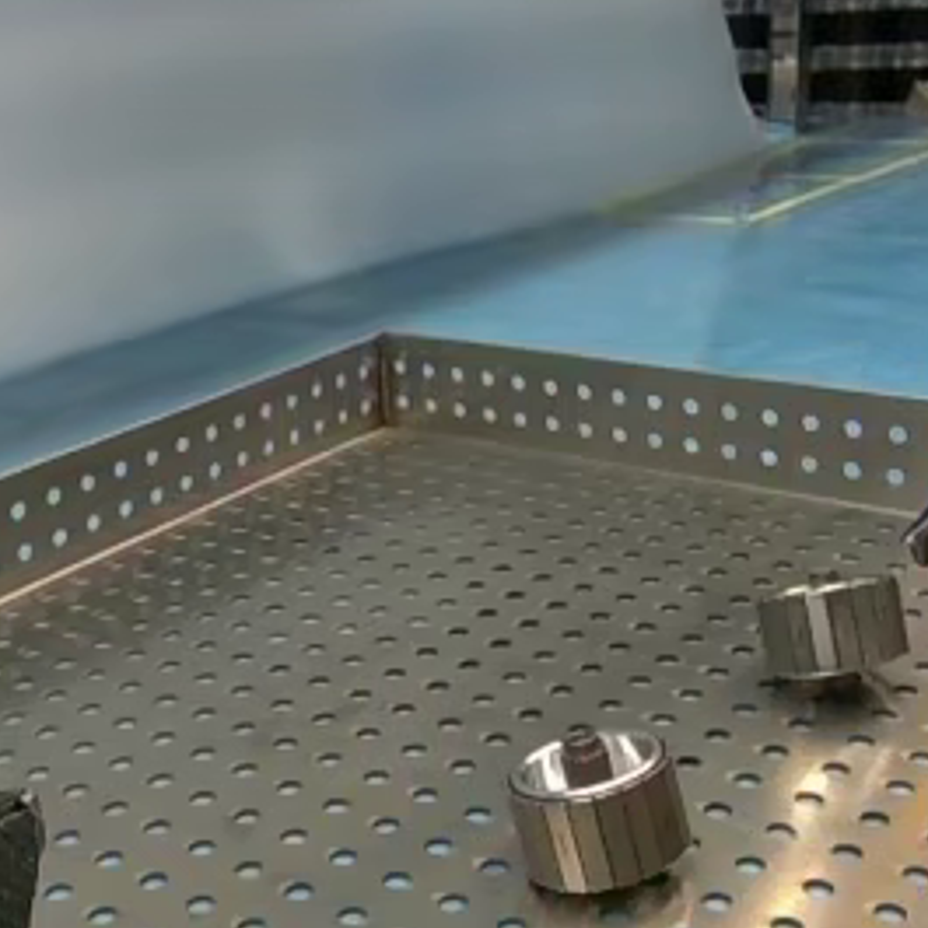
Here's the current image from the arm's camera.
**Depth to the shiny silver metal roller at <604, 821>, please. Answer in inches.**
Roughly 11.6 in

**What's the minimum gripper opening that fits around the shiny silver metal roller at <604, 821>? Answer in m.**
Roughly 0.037 m

